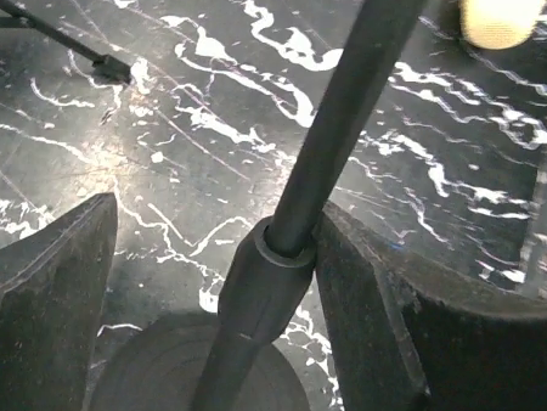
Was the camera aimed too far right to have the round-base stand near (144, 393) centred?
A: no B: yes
B
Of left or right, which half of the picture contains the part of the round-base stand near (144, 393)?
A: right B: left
B
